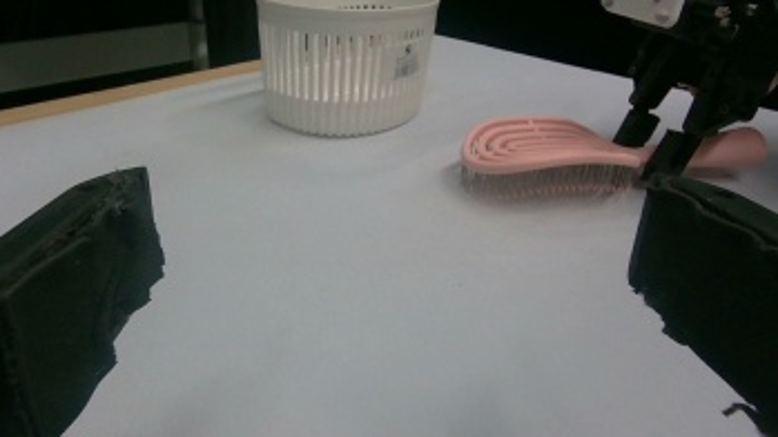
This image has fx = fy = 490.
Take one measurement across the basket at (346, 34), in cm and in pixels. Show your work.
Physical size ~ 13.6 cm
Edge pixels: (260, 16), (429, 46)
Apparent size = sqrt((429 - 260)**2 + (46 - 16)**2) = 172 px
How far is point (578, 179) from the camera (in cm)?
34.4
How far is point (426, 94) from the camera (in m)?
0.499
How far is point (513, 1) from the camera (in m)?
1.309
